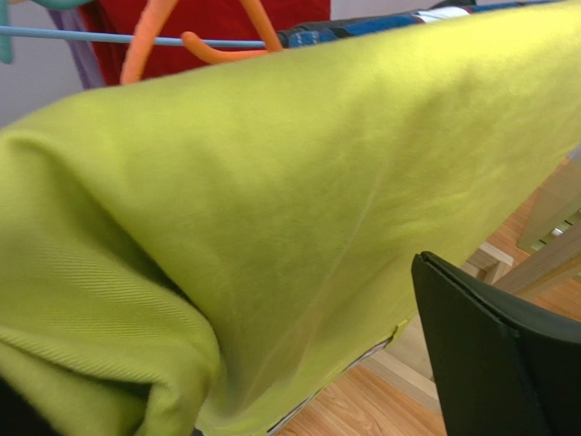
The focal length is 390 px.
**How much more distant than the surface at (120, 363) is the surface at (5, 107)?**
My estimate is 43.5 centimeters.

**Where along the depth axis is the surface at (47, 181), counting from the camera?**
I'd estimate 6.9 centimeters.

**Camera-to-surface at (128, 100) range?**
I'd say 7.9 centimeters.

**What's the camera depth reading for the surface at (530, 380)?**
About 6.8 centimeters.

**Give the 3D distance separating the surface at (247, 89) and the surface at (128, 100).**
About 2.4 centimeters apart.

